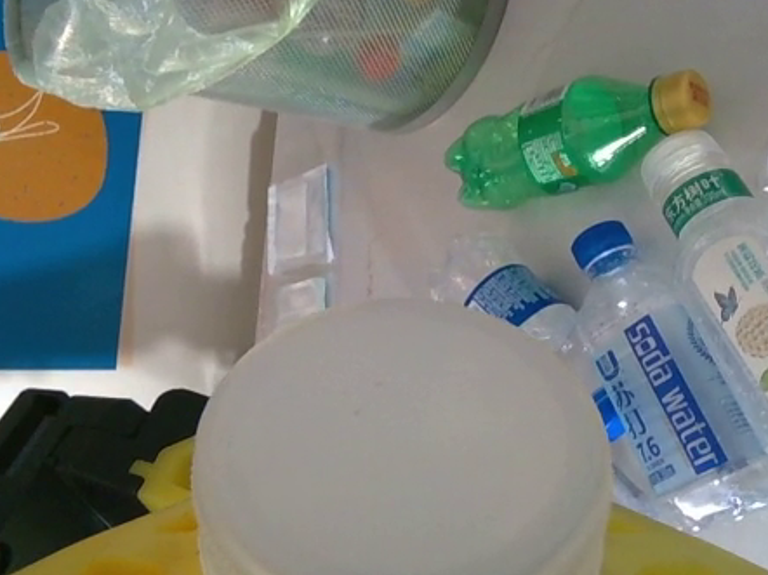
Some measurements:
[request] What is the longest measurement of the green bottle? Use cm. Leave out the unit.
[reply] 14.9
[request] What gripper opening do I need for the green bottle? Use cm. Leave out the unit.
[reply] 5.4
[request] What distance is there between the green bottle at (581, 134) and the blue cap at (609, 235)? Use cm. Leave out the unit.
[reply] 5.6
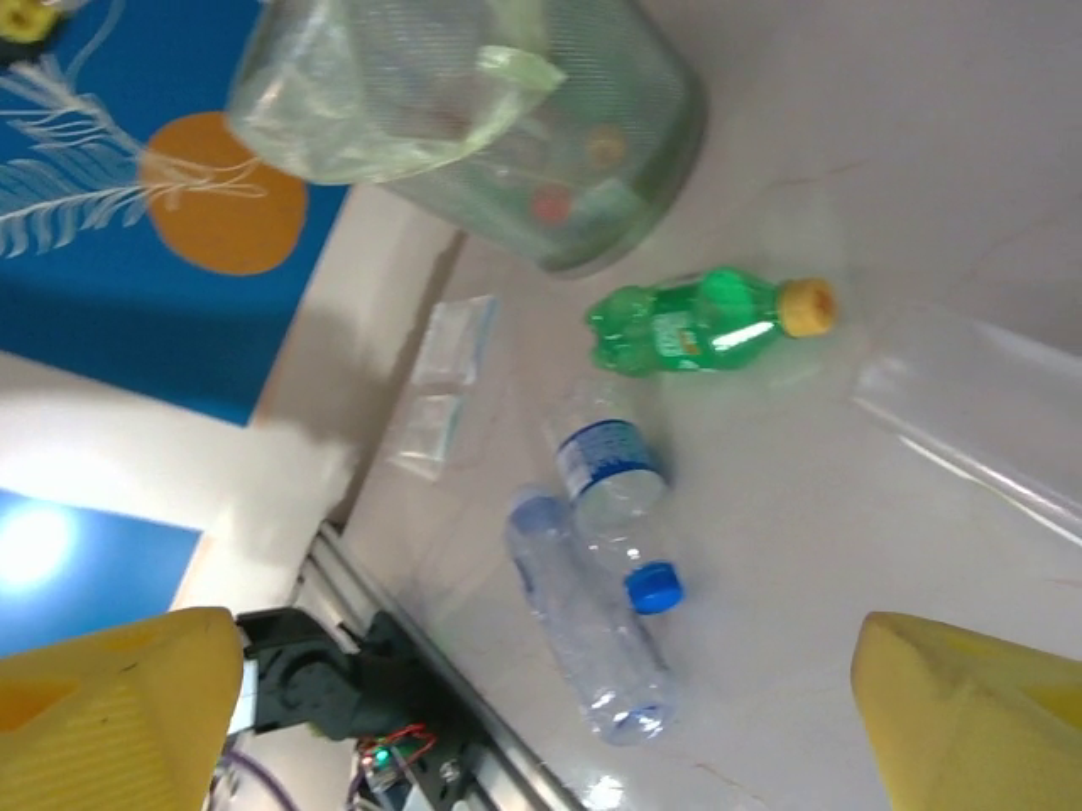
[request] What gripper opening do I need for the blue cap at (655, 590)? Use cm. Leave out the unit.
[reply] 2.8
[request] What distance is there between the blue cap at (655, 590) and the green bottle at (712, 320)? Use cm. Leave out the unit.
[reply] 15.2
